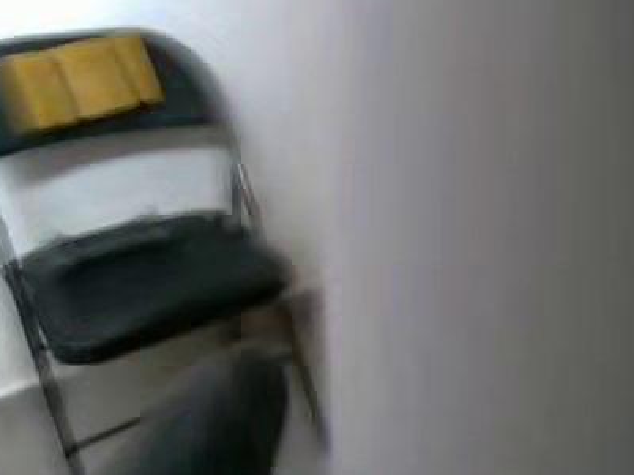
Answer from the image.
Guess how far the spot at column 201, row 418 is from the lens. The camera is 70 millimeters from the spot at column 201, row 418.
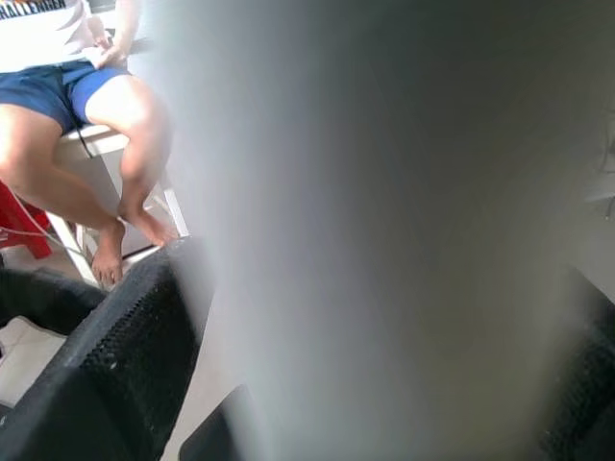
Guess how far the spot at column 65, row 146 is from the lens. The camera is 860 millimeters from the spot at column 65, row 146.
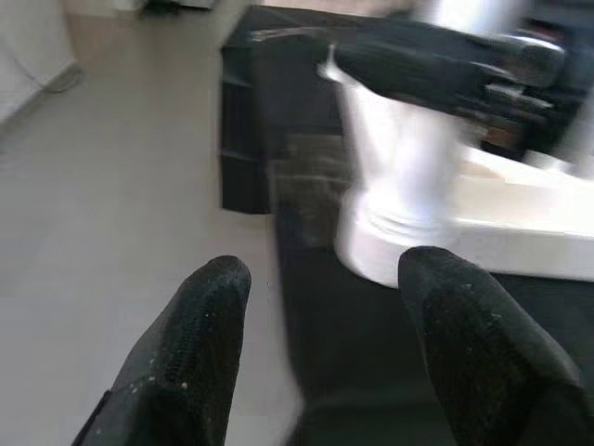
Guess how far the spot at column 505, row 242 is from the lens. The camera is 214 millimeters from the spot at column 505, row 242.
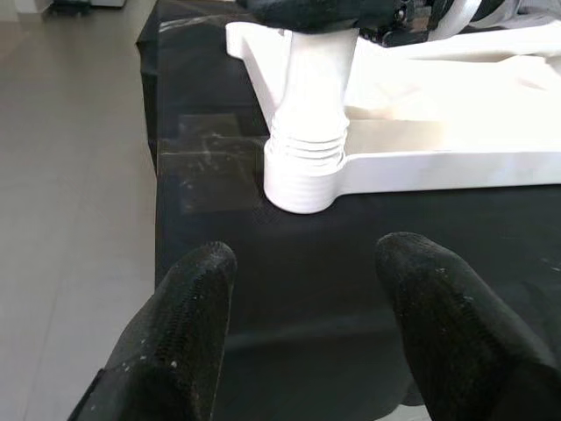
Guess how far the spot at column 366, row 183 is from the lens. The camera is 253 millimeters from the spot at column 366, row 183.
